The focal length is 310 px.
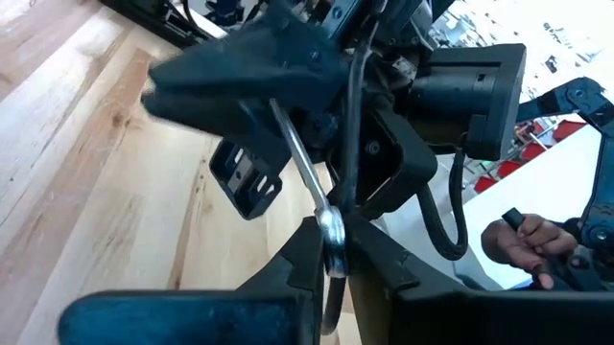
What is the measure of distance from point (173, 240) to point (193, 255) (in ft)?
0.076

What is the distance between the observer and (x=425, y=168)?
0.488 ft

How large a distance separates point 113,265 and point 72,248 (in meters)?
0.031

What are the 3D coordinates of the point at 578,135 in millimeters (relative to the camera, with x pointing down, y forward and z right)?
(-372, 2866, 2521)

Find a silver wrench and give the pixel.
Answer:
[305, 177]

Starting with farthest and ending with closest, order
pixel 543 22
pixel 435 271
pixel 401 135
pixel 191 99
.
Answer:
pixel 543 22
pixel 401 135
pixel 191 99
pixel 435 271

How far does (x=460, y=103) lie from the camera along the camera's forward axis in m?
0.191

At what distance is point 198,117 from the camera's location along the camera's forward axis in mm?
135

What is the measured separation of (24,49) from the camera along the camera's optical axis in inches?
12.22

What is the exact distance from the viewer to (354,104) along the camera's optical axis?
131 mm

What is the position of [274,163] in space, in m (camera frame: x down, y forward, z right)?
(-0.007, 0.174, -0.019)

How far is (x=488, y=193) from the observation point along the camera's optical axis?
325.4 cm

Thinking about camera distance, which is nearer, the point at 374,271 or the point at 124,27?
the point at 374,271

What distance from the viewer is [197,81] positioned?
0.120 metres

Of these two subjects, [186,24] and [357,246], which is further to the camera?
[186,24]

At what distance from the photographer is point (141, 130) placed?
34.1 centimetres

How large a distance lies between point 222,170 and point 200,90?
11.3 centimetres

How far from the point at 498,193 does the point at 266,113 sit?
3.628 m
